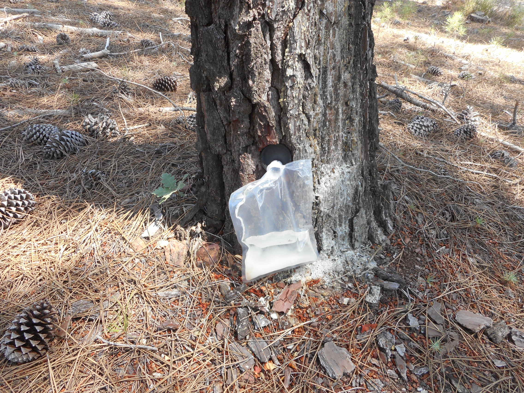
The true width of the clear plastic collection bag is 17.3 cm.
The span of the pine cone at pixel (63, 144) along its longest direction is 12.8 cm.
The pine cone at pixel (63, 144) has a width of 7.3 cm.
